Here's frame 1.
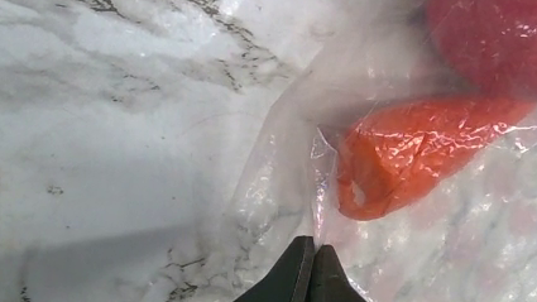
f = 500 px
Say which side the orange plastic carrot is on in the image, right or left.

Right

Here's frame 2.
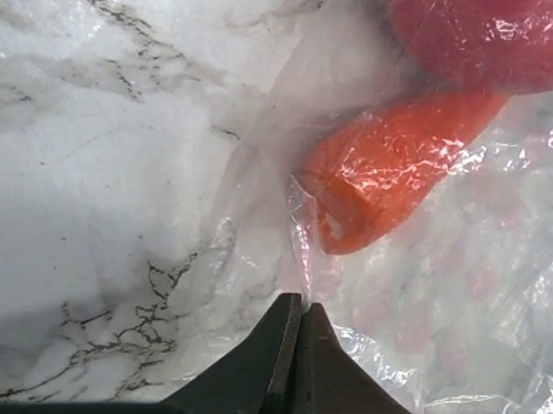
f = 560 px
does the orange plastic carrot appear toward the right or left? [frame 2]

Right

